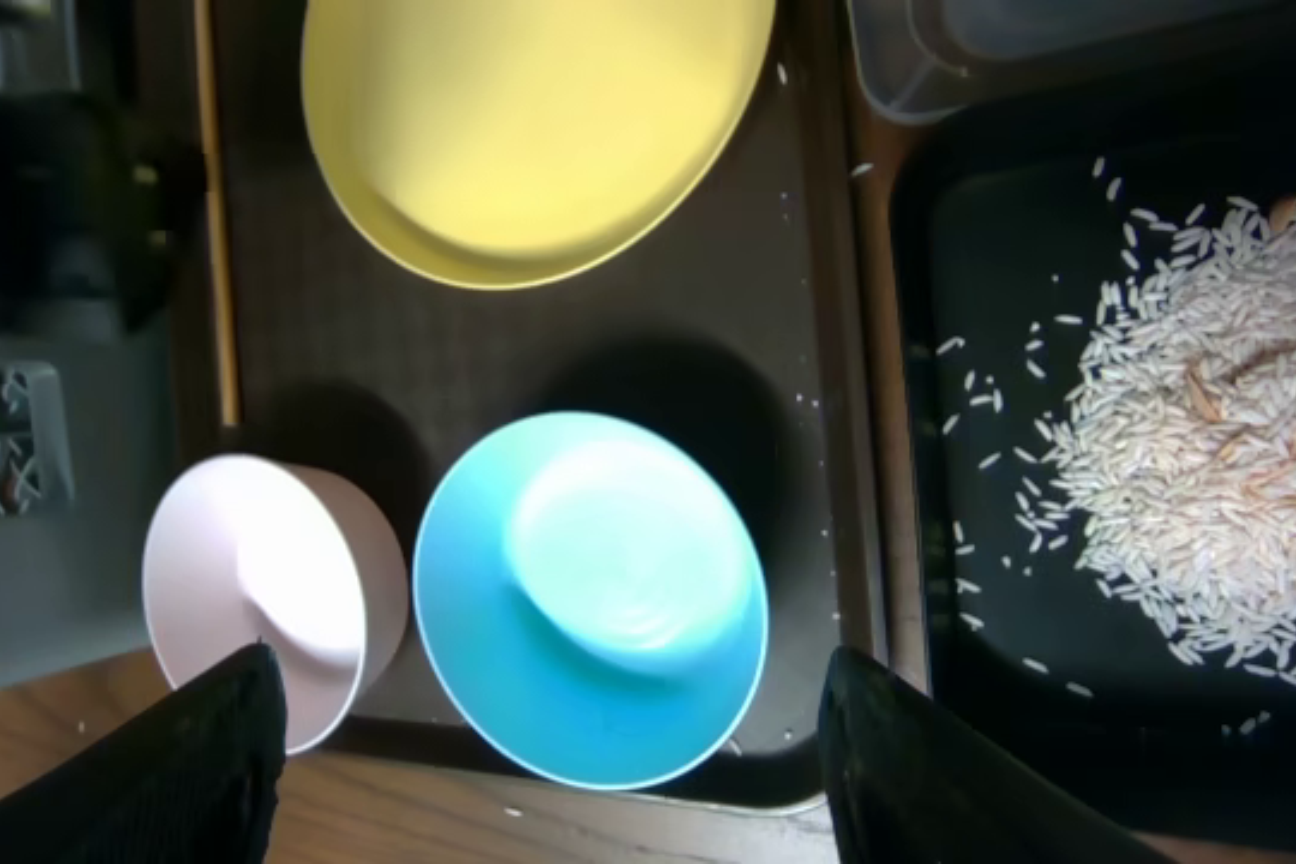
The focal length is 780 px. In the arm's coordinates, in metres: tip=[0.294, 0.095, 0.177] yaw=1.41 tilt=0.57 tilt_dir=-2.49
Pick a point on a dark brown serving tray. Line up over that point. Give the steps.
Dark brown serving tray: at (274, 361)
Where the gripper would land: (779, 511)
Gap right in the image: about -0.222 m
Gap up in the image: about 0.052 m
Image right, in the arm's axes = (cos(yaw), sin(yaw)) = (cos(1.41), sin(1.41)) = (0.160, 0.987)
Image up, in the arm's axes = (-sin(yaw), cos(yaw)) = (-0.987, 0.160)
Move = gap right * image right + gap up * image up = -0.222 * (0.160, 0.987) + 0.052 * (-0.987, 0.160) = (-0.087, -0.211) m
New position = tip + move = (0.294, 0.095) + (-0.087, -0.211) = (0.207, -0.116) m
Distance to move = sqrt((-0.087)^2 + (-0.211)^2) = 0.228 m
Lined up before the move (within 0.02 m)? 0.228 >= 0.02, so no
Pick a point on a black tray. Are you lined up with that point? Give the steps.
Black tray: at (982, 481)
Where the gripper would land: (779, 511)
Gap right in the image: about 0.060 m
Gap up in the image: about 0.013 m
Image right, in the arm's axes = (cos(yaw), sin(yaw)) = (cos(1.41), sin(1.41)) = (0.160, 0.987)
Image up, in the arm's axes = (-sin(yaw), cos(yaw)) = (-0.987, 0.160)
Move = gap right * image right + gap up * image up = 0.060 * (0.160, 0.987) + 0.013 * (-0.987, 0.160) = (-0.003, 0.061) m
New position = tip + move = (0.294, 0.095) + (-0.003, 0.061) = (0.291, 0.156) m
Distance to move = sqrt((-0.003)^2 + 0.061^2) = 0.061 m
Lined up (within 0.02 m)? 0.061 >= 0.02, so no
